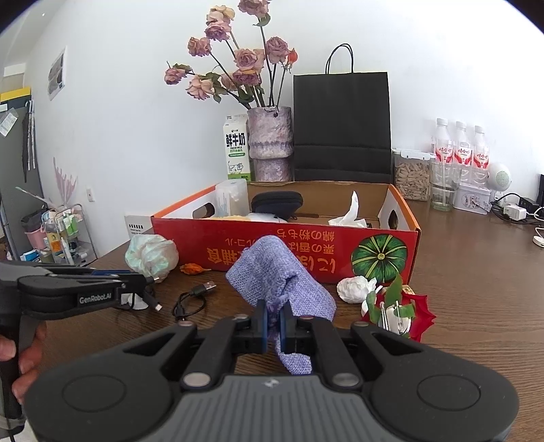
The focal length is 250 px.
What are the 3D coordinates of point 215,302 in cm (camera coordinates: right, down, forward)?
(-6.2, 6.1, 26.3)

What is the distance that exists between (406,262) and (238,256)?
18.9 cm

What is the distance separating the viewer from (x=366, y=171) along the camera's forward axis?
59.2 cm

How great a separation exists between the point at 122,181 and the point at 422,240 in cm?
131.9

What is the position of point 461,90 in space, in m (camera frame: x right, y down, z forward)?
(0.538, -0.442, 0.465)

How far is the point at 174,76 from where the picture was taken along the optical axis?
578 millimetres

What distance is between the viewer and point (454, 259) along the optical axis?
301 mm

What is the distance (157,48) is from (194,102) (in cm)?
36.3

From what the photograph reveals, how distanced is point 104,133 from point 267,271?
1.408 metres

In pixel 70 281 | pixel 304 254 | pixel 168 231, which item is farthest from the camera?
pixel 168 231

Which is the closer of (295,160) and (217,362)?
(217,362)

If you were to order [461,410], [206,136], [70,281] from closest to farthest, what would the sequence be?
[461,410]
[70,281]
[206,136]

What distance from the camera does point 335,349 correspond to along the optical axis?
7.2cm

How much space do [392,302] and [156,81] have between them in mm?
1131

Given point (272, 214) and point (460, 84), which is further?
point (460, 84)

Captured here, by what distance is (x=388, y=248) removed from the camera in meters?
0.236

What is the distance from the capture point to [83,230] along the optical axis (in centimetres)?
146.6

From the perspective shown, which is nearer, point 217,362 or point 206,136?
point 217,362

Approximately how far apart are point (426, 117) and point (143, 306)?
781mm

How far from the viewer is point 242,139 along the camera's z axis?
70.7 centimetres

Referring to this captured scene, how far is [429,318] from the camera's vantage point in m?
0.159

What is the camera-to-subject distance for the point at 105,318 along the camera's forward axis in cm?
23.7

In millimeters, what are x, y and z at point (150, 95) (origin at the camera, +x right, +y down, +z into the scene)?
(-528, -645, 853)
